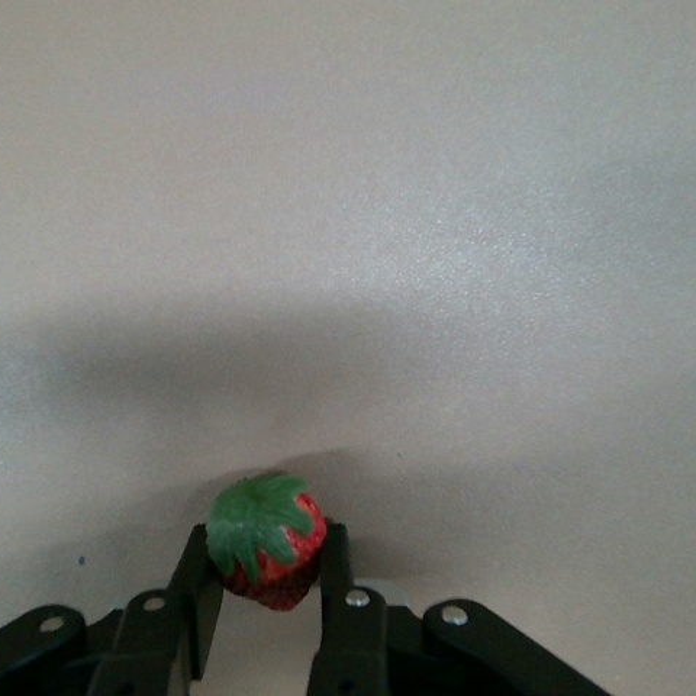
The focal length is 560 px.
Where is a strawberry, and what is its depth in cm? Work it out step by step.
Pixel: (266, 528)
Edge pixels: (252, 599), (276, 474)
Span in pixels = √((276 - 252)² + (599 - 474)²) = 127 px
True span ≈ 3.2 cm
Depth = focal length × true span / span in pixels = 560 × 3.2 / 127 = 14.1 cm
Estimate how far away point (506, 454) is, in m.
0.159
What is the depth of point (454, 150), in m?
0.155
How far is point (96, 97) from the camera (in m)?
0.157
